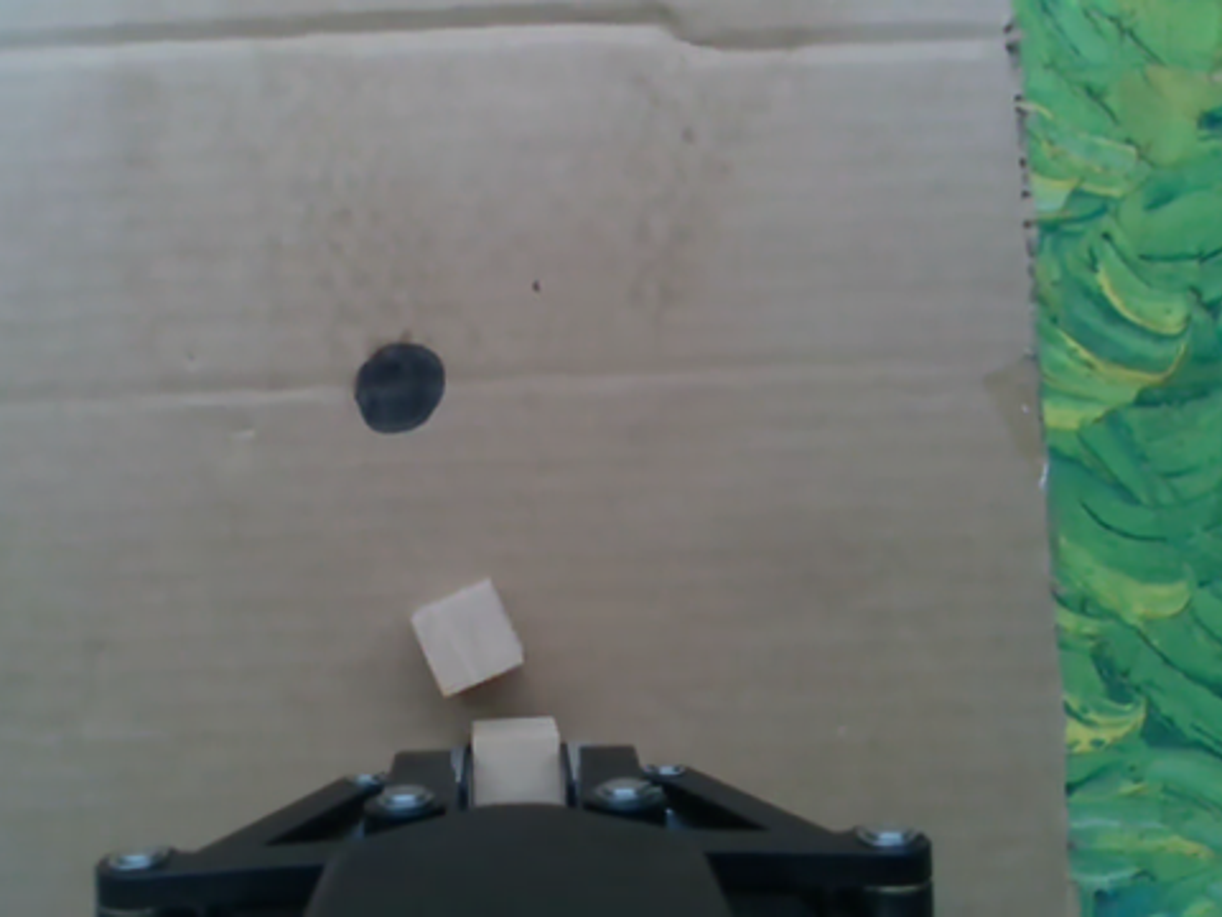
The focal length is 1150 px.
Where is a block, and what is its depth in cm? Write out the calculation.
Pixel: (462, 625)
Opposite edges: (448, 596), (486, 680)
Size in pixels = √((486 − 448)² + (680 − 596)²) = 92 px
Real size ≈ 2.1 cm
Distance from the camera = focal length × real size ÷ size in pixels = 1150 × 2.1 ÷ 92 = 26.2 cm
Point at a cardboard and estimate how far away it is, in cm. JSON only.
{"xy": [683, 230], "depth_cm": 28.0}
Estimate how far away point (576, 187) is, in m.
0.28
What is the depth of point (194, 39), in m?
0.28
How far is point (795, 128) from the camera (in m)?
0.28
